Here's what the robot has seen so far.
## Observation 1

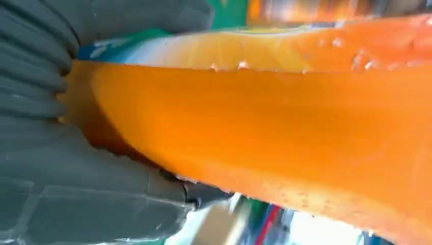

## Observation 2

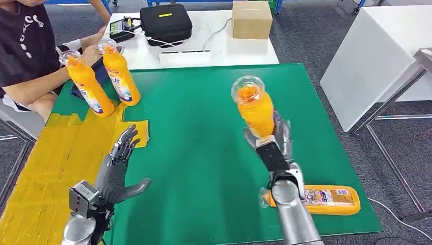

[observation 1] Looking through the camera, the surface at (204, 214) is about 33.3 in away.
